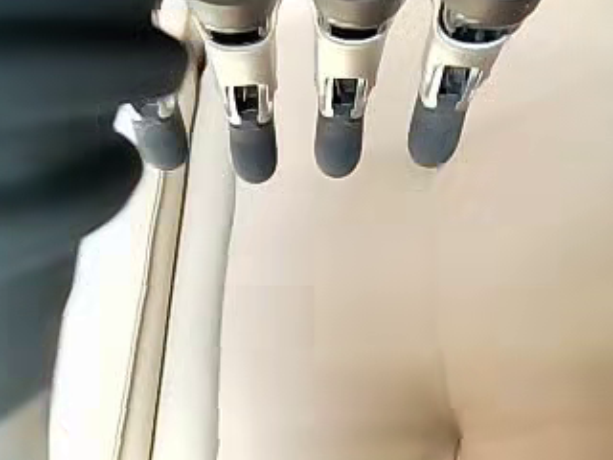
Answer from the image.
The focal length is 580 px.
Of the surface at <236, 104> and the surface at <18, 299>, the one farther from the camera is the surface at <236, 104>.
The camera is separated from the surface at <364, 45> by 13.5 centimeters.
The image puts the surface at <27, 290> at a depth of 6.2 centimeters.
The image puts the surface at <27, 386> at a depth of 7.9 centimeters.
Relative to the camera, the surface at <43, 370> sits at a depth of 7.7 centimeters.
From where the picture was taken, the surface at <14, 150> is about 4.7 centimeters away.
The estimated distance from the surface at <364, 45> to the surface at <27, 290> is 9.9 centimeters.
A string stretched from the surface at <27, 386> to the surface at <14, 150> would measure 4.4 centimeters.
